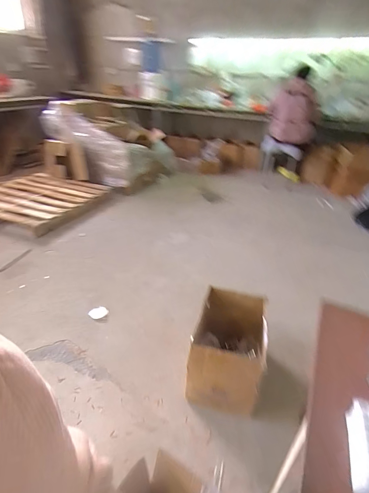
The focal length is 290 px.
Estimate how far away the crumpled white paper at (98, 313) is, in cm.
156.7
